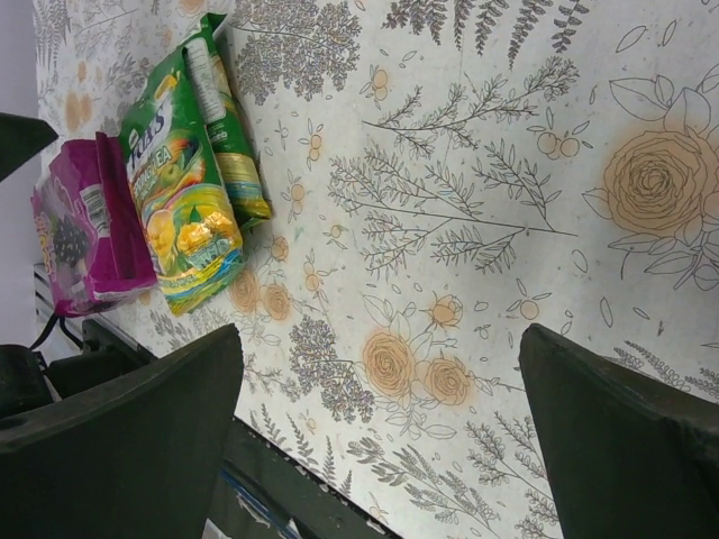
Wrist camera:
From where this photo was taken, how far away is the spot at (351, 491), in cm?
33 centimeters.

Which is nearer to us in this shot, the spot at (518, 442) or the spot at (264, 51)?
The spot at (518, 442).

I need to know which of the spot at (490, 307) and the spot at (581, 393) is farther from the camera.
The spot at (490, 307).

Quick one: depth of the spot at (292, 355), in cm?
35 centimeters.

Work out how far the spot at (351, 491) is from the spot at (518, 442). Give it in cm.
14 centimeters.

Range to the spot at (79, 104), in cm?
56 centimeters.

How far are the spot at (490, 307) and the spot at (581, 393) from each other, in cm?
14 centimeters.

